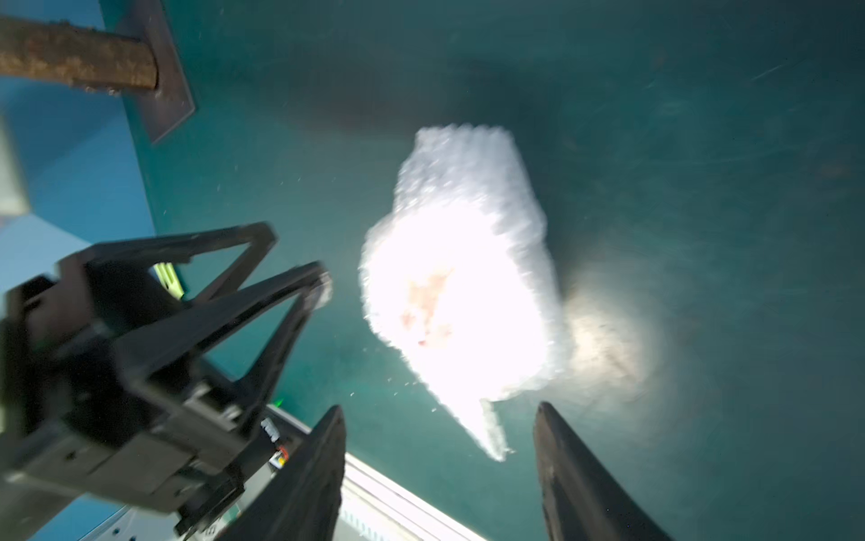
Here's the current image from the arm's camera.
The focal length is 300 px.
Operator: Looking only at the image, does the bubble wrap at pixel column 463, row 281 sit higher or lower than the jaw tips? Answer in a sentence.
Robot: The bubble wrap at pixel column 463, row 281 is higher in the image.
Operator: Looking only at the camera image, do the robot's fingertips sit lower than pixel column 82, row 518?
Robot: No.
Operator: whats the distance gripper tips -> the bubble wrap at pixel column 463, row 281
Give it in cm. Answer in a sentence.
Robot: The bubble wrap at pixel column 463, row 281 is 7.5 centimetres away.
